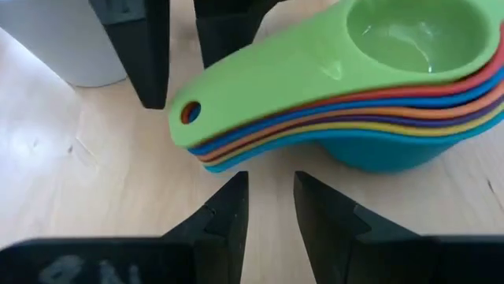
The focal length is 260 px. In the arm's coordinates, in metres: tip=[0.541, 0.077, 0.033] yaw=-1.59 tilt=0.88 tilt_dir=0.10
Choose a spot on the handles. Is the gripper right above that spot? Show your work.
Handles: at (236, 130)
Spot straight below the gripper: (280, 207)
Gap right in the picture ≈ -0.013 m
Gap up in the picture ≈ 0.013 m
Picture right, in the arm's axes = (cos(yaw), sin(yaw)) = (cos(-1.59), sin(-1.59)) = (-0.019, -1.000)
Picture up, in the arm's axes = (-sin(yaw), cos(yaw)) = (1.000, -0.019)
Move = gap right × picture right + gap up × picture up = -0.013 × (-0.019, -1.000) + 0.013 × (1.000, -0.019) = (0.013, 0.013) m
Goal = tip + move = (0.541, 0.077) + (0.013, 0.013) = (0.554, 0.090) m
Length of the move = √(0.013² + 0.013²) = 0.018 m
Lined up (within 0.02 m)? 0.018 < 0.02, so yes
